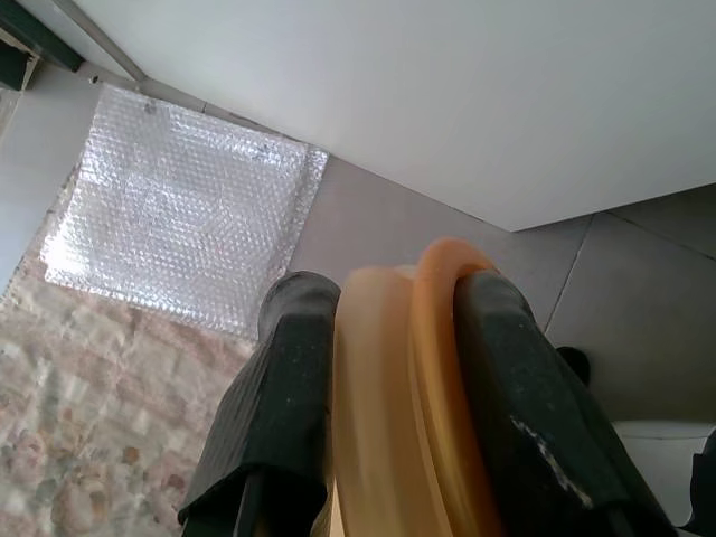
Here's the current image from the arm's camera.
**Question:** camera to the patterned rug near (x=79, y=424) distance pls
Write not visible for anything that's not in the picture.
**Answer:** 62.5 centimetres.

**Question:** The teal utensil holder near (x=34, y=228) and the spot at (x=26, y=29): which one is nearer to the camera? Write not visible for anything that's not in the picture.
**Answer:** not visible

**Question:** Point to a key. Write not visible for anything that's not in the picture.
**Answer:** not visible

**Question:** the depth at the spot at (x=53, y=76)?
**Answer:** 63.0 centimetres.

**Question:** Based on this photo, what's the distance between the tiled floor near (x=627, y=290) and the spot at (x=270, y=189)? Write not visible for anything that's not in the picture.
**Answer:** 54.0 centimetres.

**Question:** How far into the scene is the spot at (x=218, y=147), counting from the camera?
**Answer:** 61.9 centimetres.

